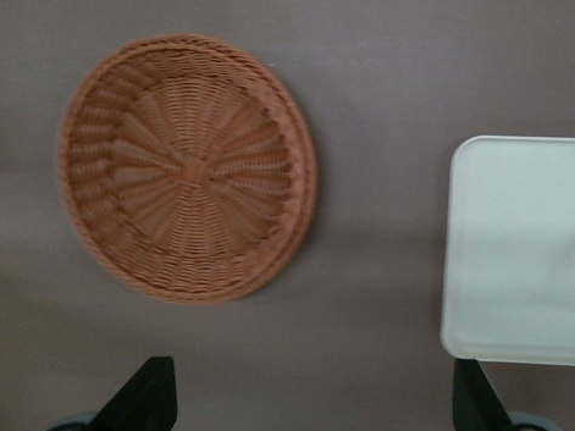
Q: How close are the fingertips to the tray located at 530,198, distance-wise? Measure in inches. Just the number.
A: 17.0
